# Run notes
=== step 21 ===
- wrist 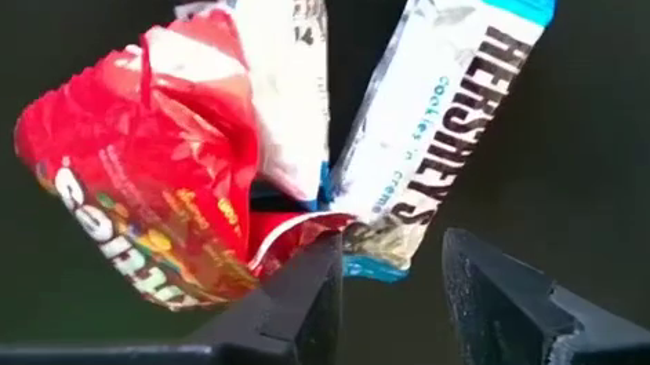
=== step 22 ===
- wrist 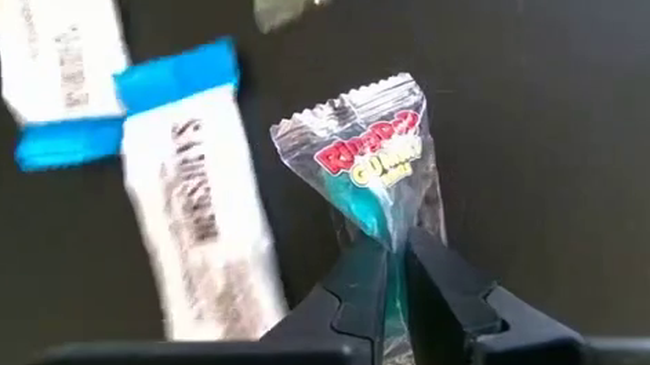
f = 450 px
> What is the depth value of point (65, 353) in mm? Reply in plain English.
From the viewpoint of this photo, point (65, 353) is 36 millimeters away.
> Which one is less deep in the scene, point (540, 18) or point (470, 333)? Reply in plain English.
Comparing point (540, 18) with point (470, 333), the nearer to the camera is point (470, 333).
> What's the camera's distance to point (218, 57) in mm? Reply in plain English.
Point (218, 57) lies at roughly 116 millimeters from the camera.
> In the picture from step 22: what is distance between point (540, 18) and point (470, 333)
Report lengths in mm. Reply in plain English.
The straight-line distance between point (540, 18) and point (470, 333) is 78 millimeters.
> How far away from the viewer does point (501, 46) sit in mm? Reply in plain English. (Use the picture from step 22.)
The distance from the camera to point (501, 46) is 103 millimeters.
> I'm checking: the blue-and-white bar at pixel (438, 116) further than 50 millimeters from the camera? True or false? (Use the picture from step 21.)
True
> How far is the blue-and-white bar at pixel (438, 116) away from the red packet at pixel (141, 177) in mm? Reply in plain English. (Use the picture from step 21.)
A straight line from the blue-and-white bar at pixel (438, 116) to the red packet at pixel (141, 177) would be 59 millimeters long.
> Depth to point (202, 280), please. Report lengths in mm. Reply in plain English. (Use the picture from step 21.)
Looking through the camera, point (202, 280) is about 95 millimeters away.
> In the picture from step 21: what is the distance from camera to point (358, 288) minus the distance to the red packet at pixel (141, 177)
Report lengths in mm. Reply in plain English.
Point (358, 288) is more remote from the camera than the red packet at pixel (141, 177) by 50 millimeters.
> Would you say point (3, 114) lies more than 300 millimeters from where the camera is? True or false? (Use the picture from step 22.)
False
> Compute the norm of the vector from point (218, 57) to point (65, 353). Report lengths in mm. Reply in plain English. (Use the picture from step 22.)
Measured in 3D, the distance from point (218, 57) to point (65, 353) is 92 millimeters.
